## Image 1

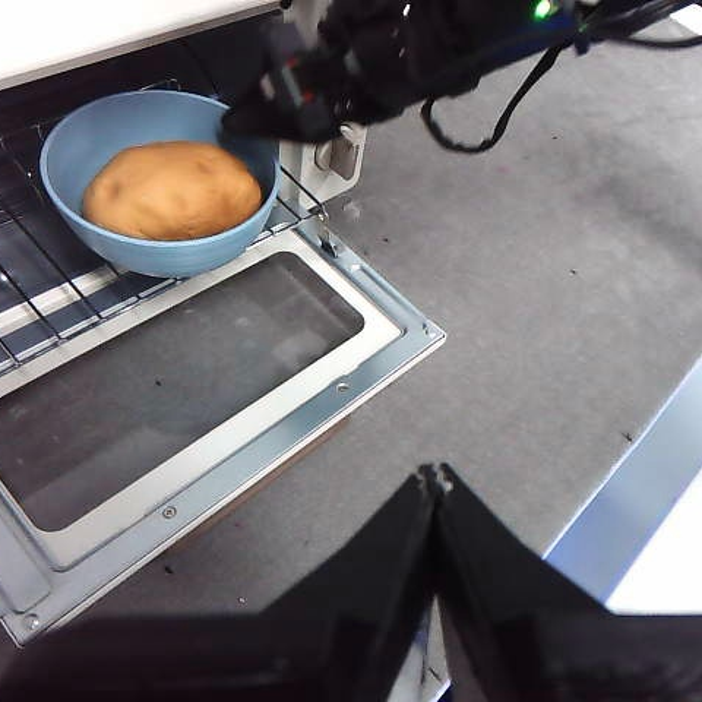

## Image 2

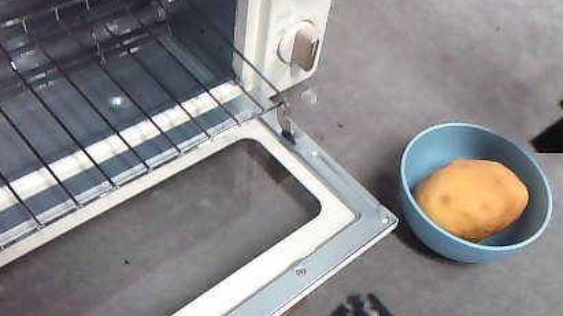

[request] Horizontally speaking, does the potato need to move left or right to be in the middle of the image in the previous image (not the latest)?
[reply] right
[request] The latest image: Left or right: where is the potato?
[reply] right
